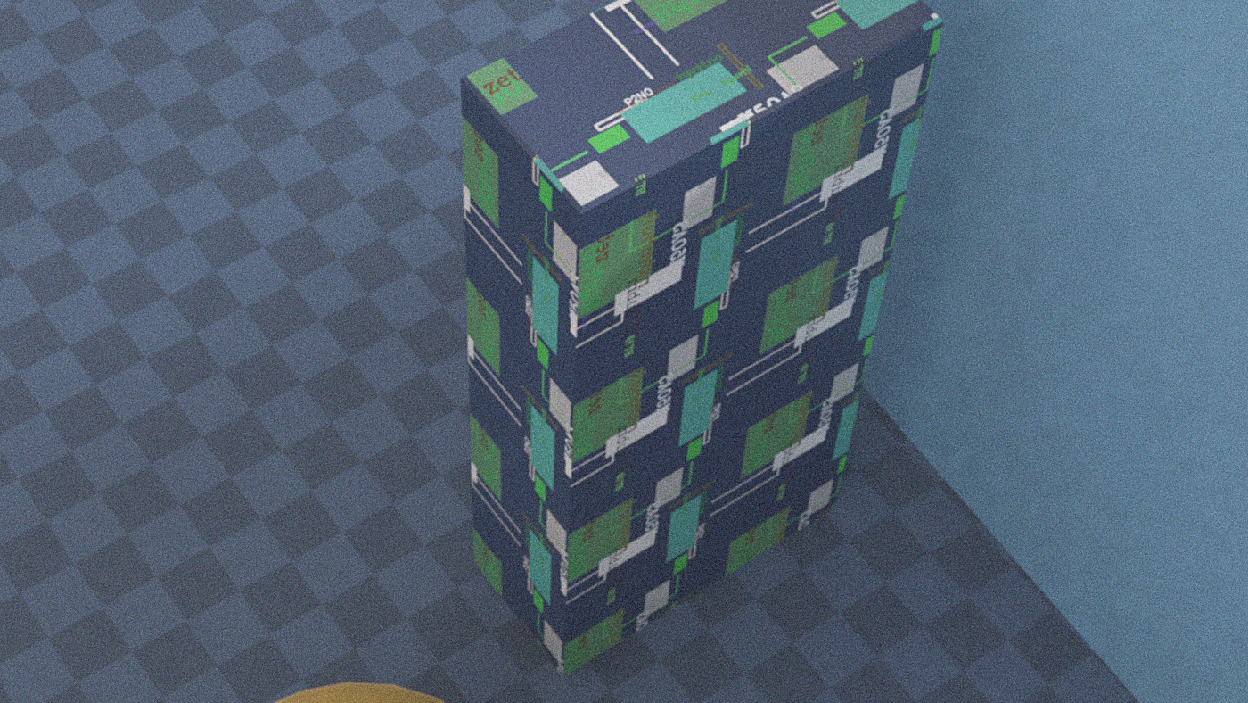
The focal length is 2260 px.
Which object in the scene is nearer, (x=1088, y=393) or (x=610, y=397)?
(x=610, y=397)

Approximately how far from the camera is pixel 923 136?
0.517 m

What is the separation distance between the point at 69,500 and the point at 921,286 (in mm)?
220

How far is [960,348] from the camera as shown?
0.547 meters

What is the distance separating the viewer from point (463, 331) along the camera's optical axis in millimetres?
607

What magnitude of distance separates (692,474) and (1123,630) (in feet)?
0.380

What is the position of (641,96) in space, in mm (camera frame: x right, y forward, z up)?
(3, 417, 47)

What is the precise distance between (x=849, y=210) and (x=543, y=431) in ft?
0.258

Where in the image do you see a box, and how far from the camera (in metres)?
(675, 291), 0.443 metres

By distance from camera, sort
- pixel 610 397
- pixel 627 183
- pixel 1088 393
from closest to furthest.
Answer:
1. pixel 627 183
2. pixel 610 397
3. pixel 1088 393

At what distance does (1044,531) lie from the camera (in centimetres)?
55.3

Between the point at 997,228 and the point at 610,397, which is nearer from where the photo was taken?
the point at 610,397

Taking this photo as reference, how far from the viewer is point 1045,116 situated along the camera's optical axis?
47.2 centimetres

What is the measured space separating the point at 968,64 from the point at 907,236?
6.7 cm

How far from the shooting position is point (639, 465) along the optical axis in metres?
0.490

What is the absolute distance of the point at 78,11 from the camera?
66.8cm

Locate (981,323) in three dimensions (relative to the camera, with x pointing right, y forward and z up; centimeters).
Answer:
(8.4, 53.3, 0.7)

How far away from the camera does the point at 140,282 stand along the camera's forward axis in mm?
612
